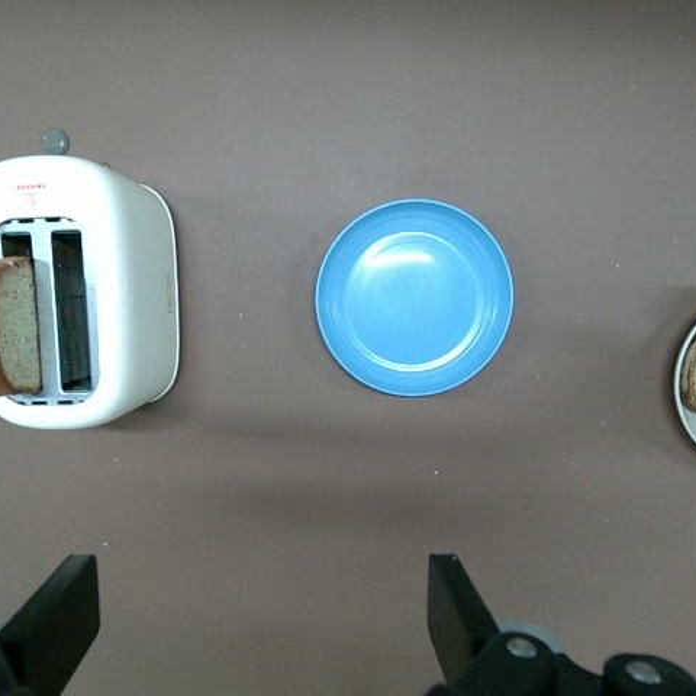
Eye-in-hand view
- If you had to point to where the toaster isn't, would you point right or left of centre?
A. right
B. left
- A
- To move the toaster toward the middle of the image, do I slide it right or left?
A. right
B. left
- A
